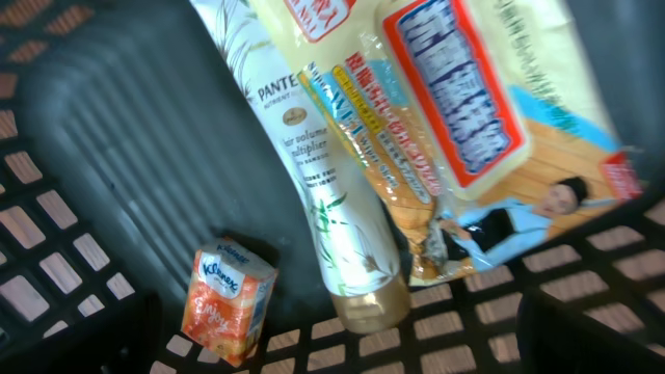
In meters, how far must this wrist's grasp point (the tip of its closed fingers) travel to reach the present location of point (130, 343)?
0.051

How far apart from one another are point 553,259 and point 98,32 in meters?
0.289

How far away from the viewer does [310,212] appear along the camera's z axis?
182mm

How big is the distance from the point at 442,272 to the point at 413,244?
0.97 inches

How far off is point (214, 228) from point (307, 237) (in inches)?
2.60

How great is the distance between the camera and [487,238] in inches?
6.77

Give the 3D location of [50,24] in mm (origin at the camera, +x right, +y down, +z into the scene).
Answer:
(-146, -84, 172)

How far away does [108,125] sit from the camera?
21.8 cm

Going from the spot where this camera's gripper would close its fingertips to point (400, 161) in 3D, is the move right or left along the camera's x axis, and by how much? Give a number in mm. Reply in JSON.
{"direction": "right", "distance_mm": 33}

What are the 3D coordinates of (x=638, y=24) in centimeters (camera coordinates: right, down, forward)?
(14.9, -8.0, 16.4)

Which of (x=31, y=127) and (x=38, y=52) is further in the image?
(x=31, y=127)

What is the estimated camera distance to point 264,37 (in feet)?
0.539

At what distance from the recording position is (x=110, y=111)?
8.43 inches

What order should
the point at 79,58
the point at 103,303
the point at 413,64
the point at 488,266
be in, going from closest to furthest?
the point at 413,64
the point at 488,266
the point at 79,58
the point at 103,303

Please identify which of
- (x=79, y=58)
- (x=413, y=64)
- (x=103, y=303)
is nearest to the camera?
(x=413, y=64)

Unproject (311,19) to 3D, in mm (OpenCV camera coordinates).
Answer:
(-10, -76, 152)

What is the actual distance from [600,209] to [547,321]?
4.94 inches

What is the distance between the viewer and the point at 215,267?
8.60 inches

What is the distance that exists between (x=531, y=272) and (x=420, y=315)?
0.067 m

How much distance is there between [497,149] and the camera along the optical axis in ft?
0.527

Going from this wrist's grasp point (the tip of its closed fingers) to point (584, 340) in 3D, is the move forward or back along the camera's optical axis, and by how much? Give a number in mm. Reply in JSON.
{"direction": "back", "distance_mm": 29}

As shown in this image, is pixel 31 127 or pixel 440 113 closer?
pixel 440 113

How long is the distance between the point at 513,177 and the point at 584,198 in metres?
0.037

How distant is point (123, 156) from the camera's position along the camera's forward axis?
0.737 ft

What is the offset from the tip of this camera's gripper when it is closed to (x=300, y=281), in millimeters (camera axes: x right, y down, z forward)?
(-23, 34, 150)

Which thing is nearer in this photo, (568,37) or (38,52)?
(568,37)

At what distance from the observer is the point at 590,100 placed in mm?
159
